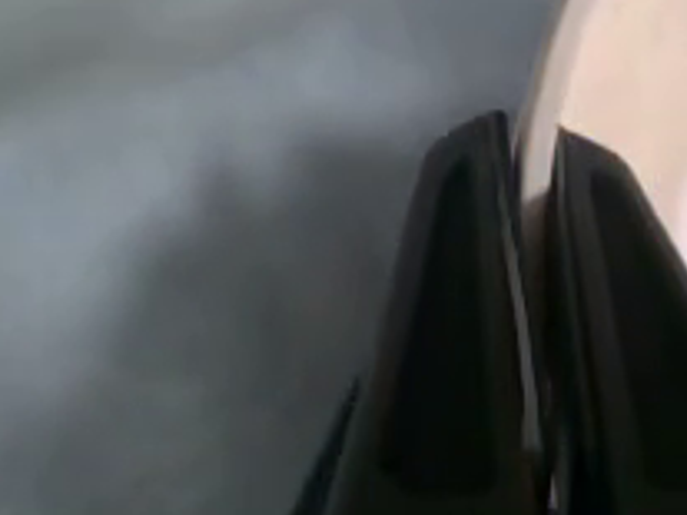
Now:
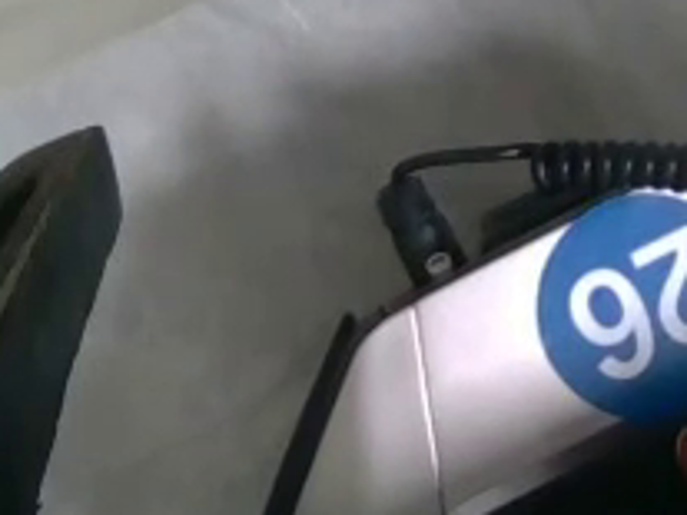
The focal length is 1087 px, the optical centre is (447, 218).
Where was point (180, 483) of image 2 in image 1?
[165, 513]
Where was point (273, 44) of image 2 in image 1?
[286, 107]
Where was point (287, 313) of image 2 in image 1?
[278, 357]
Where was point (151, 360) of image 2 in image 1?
[147, 394]
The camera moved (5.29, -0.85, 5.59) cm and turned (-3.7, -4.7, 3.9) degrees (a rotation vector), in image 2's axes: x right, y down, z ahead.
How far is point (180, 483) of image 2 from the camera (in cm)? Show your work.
Same point in image 1: (165, 513)
Lens distortion: small
With the camera's turn undone = (165, 513) rotated by (3.7, 4.7, -3.9) degrees = (279, 449)
Disparity in x = 279 - 180 = 99 px
Pixels from centre = 279 - 447 = -168 px
Depth = (focal length * move right - pixels from centre * move ahead) / disparity = (1087 * 5.29 - (-168) * 5.59) / 99 = (5750.23 - (-939.12)) / 99 = 6689.35 / 99 = 67.6 cm
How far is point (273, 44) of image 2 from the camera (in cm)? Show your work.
Same point in image 1: (286, 107)
Lens distortion: small
With the camera's turn undone = (286, 107) rotated by (3.7, 4.7, -3.9) degrees = (366, 45)
Disparity in x = 366 - 273 = 93 px
Pixels from centre = 366 - 447 = -81 px
Depth = (focal length * move right - pixels from centre * move ahead) / disparity = (1087 * 5.29 - (-81) * 5.59) / 93 = (5750.23 - (-452.79)) / 93 = 6203.02 / 93 = 66.7 cm
